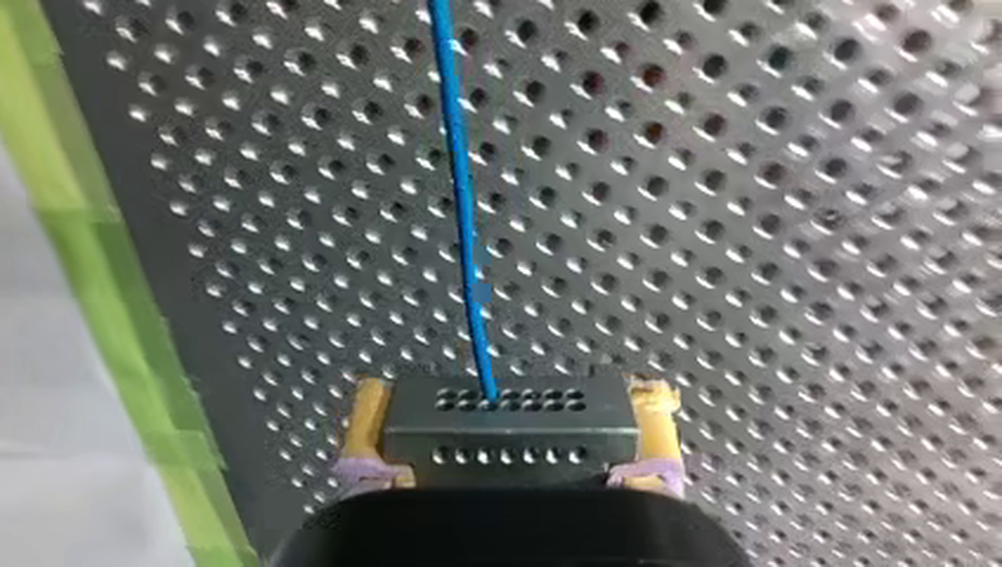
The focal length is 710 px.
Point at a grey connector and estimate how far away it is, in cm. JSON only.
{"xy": [509, 447], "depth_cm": 11.2}
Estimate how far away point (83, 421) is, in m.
0.378
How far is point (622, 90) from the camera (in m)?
0.242
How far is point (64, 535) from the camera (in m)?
0.441
